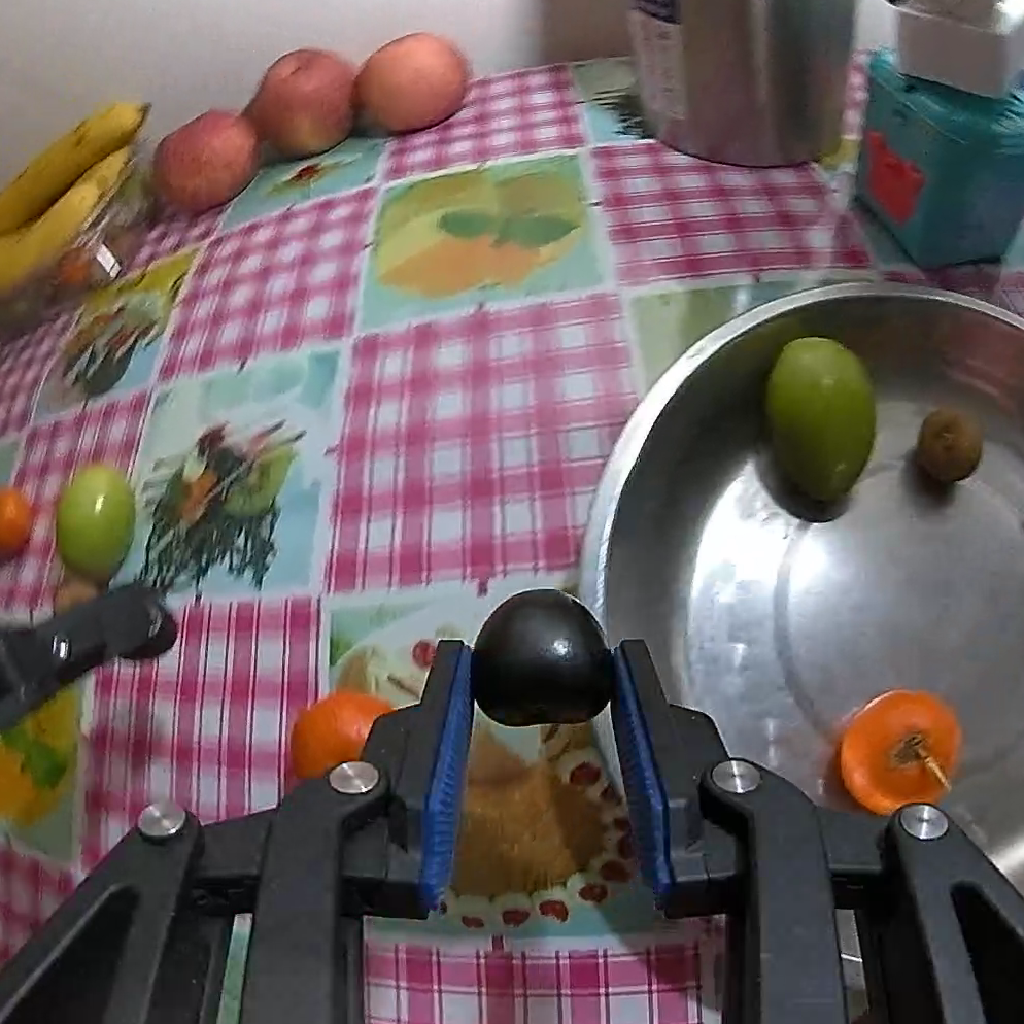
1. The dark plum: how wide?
0.026 metres
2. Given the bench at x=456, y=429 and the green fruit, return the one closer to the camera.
The green fruit
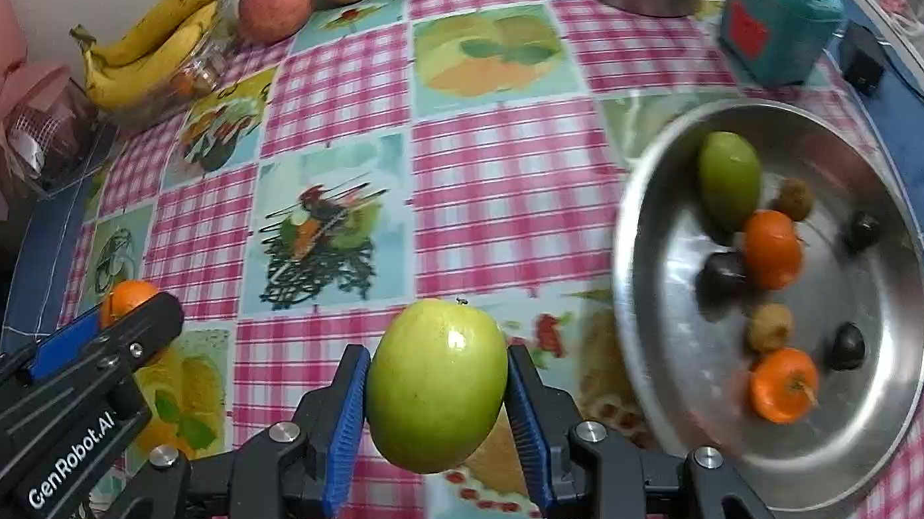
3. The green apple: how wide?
0.036 metres
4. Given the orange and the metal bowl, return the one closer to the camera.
The orange
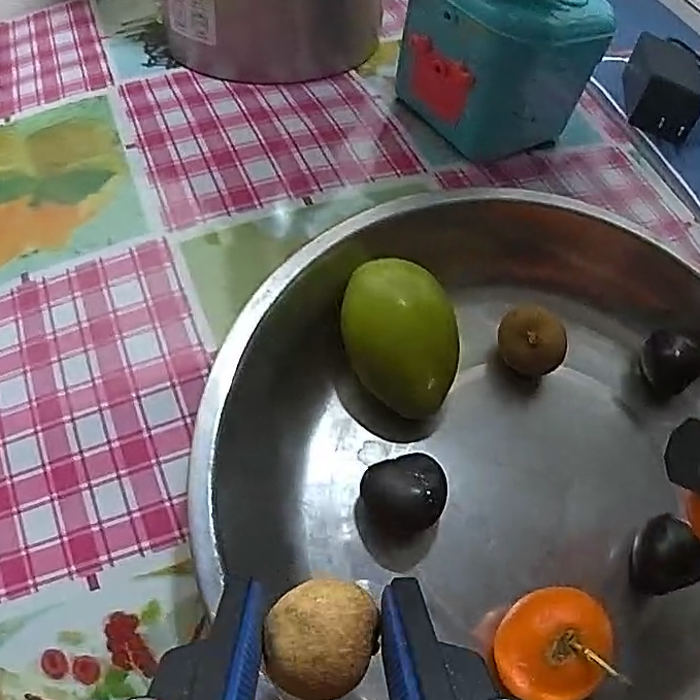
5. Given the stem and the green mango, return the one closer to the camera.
The stem
